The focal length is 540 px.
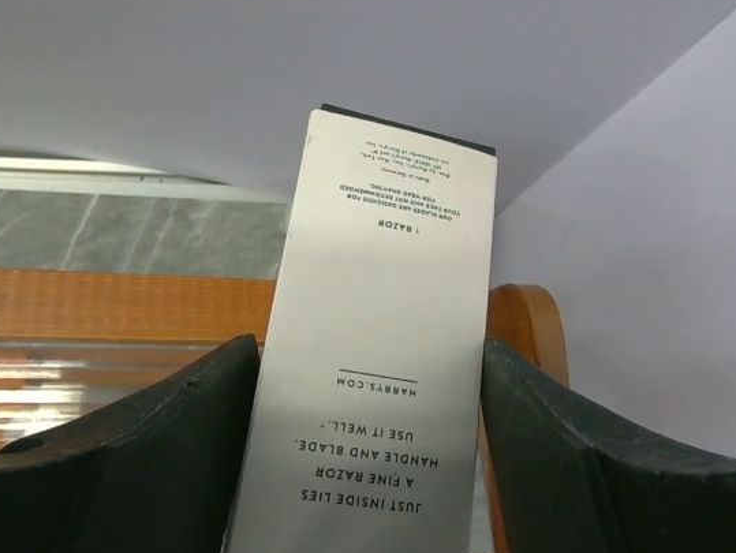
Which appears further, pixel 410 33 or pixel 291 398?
pixel 410 33

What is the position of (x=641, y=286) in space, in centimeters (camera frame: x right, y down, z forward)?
(17.3, 0.6, 33.2)

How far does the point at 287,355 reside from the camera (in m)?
0.120

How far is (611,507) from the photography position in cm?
6.0

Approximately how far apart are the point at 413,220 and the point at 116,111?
32.1cm

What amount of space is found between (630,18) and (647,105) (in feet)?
0.228

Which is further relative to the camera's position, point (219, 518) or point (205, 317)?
point (205, 317)

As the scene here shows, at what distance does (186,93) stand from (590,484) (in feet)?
1.160

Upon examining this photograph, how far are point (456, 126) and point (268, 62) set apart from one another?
13.9 centimetres

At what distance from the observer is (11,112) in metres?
0.383

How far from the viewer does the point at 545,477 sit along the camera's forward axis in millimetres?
85

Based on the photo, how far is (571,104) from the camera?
35.3 centimetres

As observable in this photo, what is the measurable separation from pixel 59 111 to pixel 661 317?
0.421m

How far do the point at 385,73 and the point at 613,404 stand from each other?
26.4 centimetres

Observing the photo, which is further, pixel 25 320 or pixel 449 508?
pixel 25 320

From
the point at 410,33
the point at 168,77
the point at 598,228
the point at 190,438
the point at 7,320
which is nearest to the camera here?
the point at 190,438

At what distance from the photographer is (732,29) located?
269 mm

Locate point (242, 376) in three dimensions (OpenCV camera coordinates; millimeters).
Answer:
(-31, 25, 133)

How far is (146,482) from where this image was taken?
0.271ft

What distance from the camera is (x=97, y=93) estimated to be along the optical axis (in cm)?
35.6

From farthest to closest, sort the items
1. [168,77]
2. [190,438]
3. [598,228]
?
[598,228]
[168,77]
[190,438]

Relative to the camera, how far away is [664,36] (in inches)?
11.32

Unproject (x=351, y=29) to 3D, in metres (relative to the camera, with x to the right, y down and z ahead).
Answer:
(-0.009, -0.134, 0.293)
